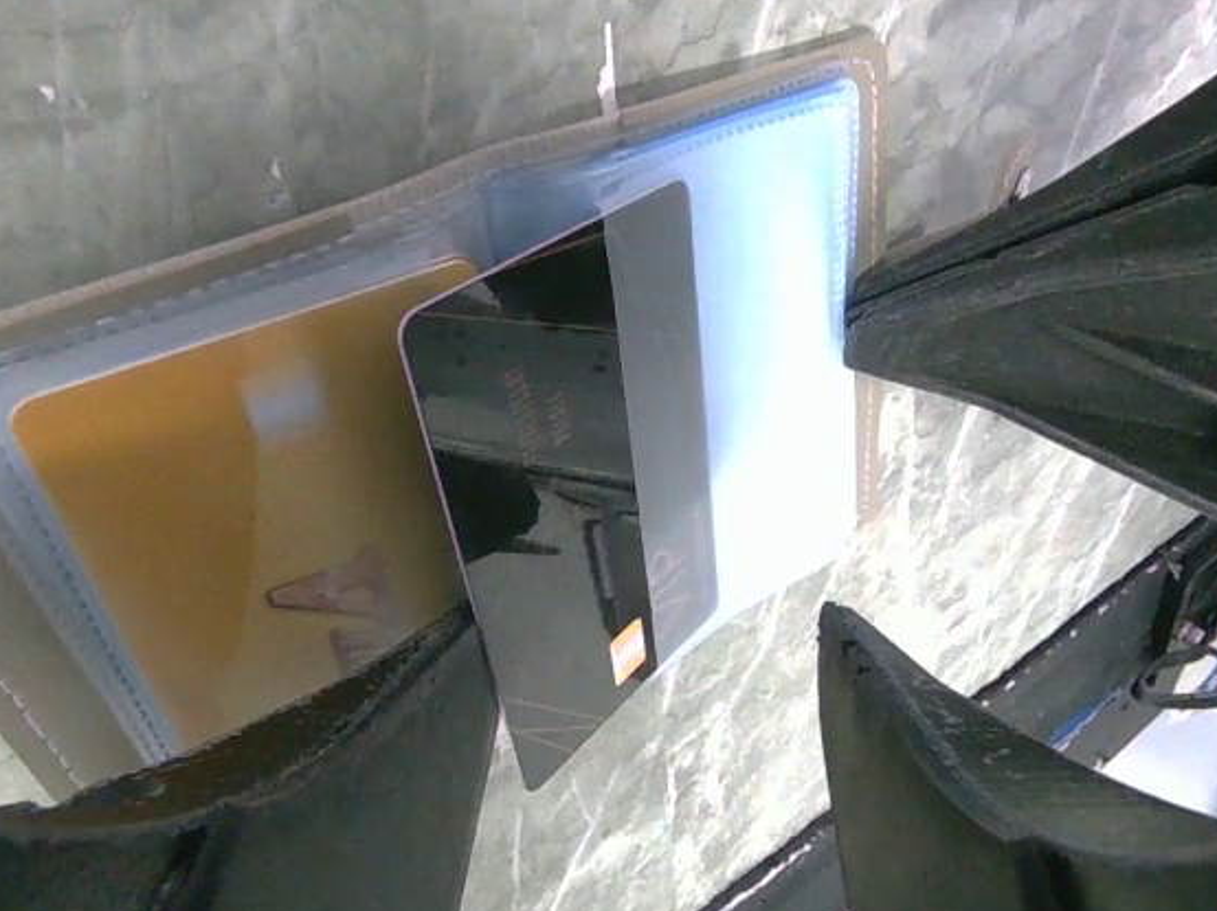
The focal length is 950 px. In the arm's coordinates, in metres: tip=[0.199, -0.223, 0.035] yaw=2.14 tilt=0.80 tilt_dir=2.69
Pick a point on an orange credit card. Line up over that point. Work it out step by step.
Orange credit card: at (229, 459)
Spot straight below the gripper: (614, 589)
Gap right in the image ~ -0.051 m
Gap up in the image ~ 0.039 m
Image right, in the arm's axes = (cos(yaw), sin(yaw)) = (cos(2.14), sin(2.14)) = (-0.539, 0.842)
Image up, in the arm's axes = (-sin(yaw), cos(yaw)) = (-0.842, -0.539)
Move = gap right * image right + gap up * image up = -0.051 * (-0.539, 0.842) + 0.039 * (-0.842, -0.539) = (-0.005, -0.064) m
Goal = tip + move = (0.199, -0.223) + (-0.005, -0.064) = (0.194, -0.287) m
Distance to move = sqrt((-0.005)**2 + (-0.064)**2) = 0.064 m
Lined up to begin with (within 0.02 m)? 0.064 >= 0.02, so no
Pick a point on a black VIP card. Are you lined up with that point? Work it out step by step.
Black VIP card: at (552, 354)
Spot straight below the gripper: (614, 589)
Gap right in the image ~ -0.010 m
Gap up in the image ~ 0.043 m
Image right, in the arm's axes = (cos(yaw), sin(yaw)) = (cos(2.14), sin(2.14)) = (-0.539, 0.842)
Image up, in the arm's axes = (-sin(yaw), cos(yaw)) = (-0.842, -0.539)
Move = gap right * image right + gap up * image up = -0.010 * (-0.539, 0.842) + 0.043 * (-0.842, -0.539) = (-0.031, -0.032) m
Goal = tip + move = (0.199, -0.223) + (-0.031, -0.032) = (0.168, -0.255) m
Distance to move = sqrt((-0.031)**2 + (-0.032)**2) = 0.045 m
Lined up (within 0.02 m)? 0.045 >= 0.02, so no
